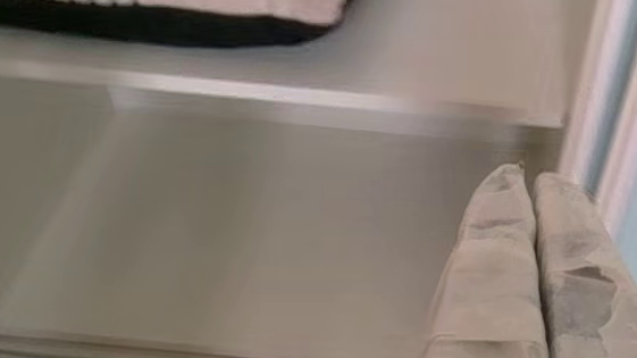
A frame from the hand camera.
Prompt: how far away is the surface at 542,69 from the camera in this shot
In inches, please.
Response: 24.3 in

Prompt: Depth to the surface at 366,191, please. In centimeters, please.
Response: 126.5 cm

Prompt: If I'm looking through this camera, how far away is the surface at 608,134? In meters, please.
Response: 0.549 m

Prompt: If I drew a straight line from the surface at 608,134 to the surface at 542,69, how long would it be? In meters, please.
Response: 0.095 m

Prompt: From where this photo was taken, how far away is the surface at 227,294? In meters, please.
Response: 1.118 m

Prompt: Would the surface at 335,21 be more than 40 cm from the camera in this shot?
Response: Yep

